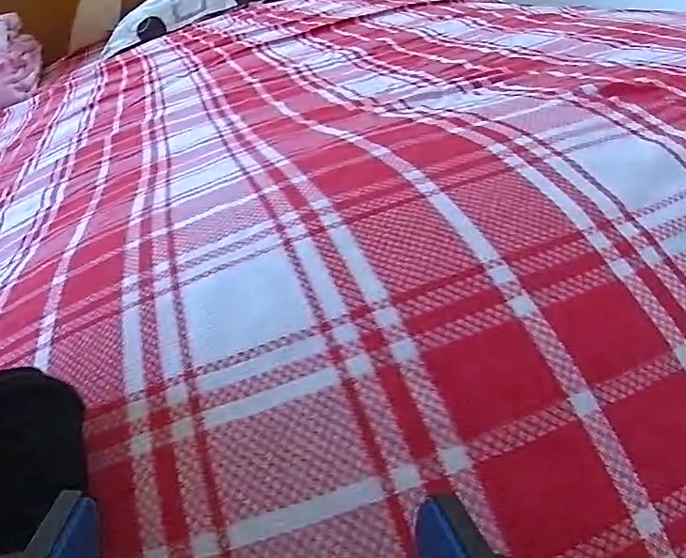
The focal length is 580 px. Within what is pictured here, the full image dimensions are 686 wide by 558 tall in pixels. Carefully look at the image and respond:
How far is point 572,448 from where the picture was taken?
0.140 meters

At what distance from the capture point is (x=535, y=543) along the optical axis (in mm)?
124

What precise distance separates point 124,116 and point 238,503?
0.620 metres

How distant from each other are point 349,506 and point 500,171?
0.508 ft

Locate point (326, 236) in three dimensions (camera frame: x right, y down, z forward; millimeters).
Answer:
(-6, -16, 222)

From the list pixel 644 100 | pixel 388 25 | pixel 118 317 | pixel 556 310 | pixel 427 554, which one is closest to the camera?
pixel 427 554

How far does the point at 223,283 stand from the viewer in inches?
8.37

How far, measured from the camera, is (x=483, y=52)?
518 millimetres

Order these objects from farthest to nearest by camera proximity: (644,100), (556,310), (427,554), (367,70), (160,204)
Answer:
(367,70)
(160,204)
(644,100)
(556,310)
(427,554)

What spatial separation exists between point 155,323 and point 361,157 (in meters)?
0.132

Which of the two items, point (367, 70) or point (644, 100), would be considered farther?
point (367, 70)

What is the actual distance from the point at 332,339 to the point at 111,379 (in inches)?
3.07

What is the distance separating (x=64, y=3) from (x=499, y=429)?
1885 millimetres

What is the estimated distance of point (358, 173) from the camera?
10.32 inches

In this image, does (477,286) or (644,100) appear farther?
(644,100)

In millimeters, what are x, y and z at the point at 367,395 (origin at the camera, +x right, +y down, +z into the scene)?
(7, 33, 163)

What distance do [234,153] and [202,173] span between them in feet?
0.135

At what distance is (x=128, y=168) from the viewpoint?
45.7cm

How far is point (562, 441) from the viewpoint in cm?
14.2

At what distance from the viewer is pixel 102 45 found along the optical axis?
1546mm

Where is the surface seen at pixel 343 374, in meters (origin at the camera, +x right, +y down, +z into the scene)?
(0.000, 0.028, 0.170)

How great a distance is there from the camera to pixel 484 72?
43.9 cm

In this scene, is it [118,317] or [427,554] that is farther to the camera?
[118,317]
